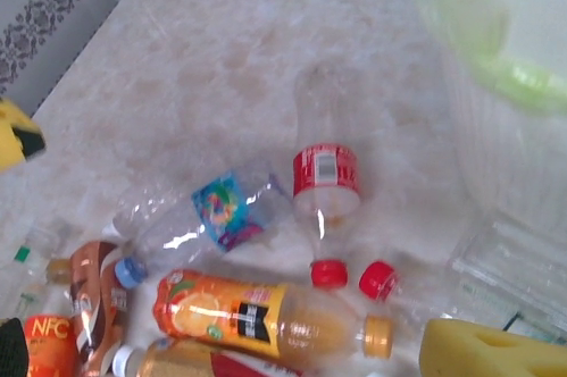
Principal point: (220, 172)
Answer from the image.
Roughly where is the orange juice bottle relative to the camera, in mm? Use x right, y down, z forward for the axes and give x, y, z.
(64, 121, 348)
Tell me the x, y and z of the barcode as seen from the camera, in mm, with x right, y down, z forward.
(96, -10, 408)
